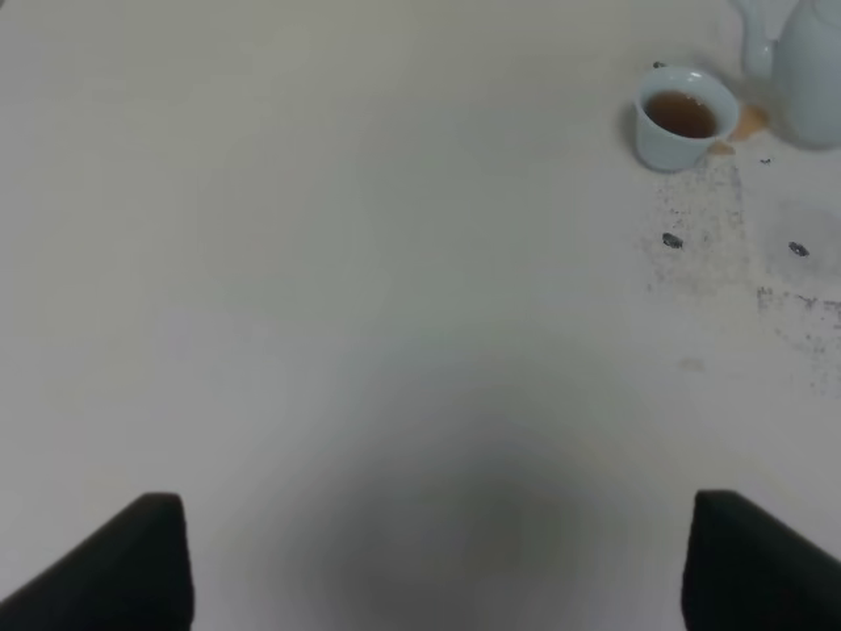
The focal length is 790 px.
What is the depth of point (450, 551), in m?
0.348
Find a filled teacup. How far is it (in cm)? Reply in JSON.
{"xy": [683, 116], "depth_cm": 47.1}
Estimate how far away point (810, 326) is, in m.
0.430
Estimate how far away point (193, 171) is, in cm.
44.9
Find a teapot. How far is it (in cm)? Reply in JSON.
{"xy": [804, 74], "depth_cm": 46.4}
